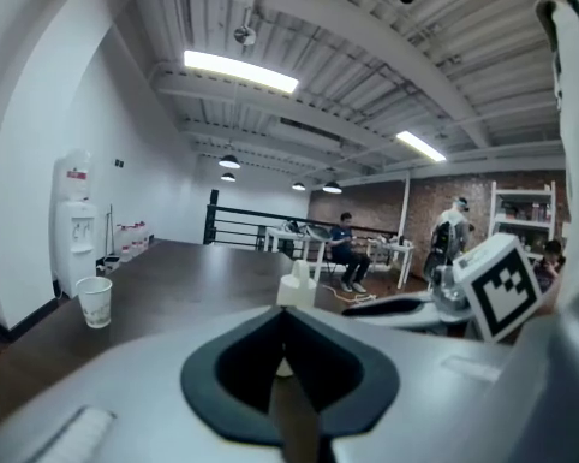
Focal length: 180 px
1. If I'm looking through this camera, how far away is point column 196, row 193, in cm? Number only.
493.8
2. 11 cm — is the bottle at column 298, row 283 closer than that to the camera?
no
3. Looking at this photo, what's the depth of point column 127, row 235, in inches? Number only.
80.1
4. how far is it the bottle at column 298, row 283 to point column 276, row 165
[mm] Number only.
5485
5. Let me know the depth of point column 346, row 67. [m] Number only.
1.686
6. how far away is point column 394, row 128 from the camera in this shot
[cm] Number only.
282.8
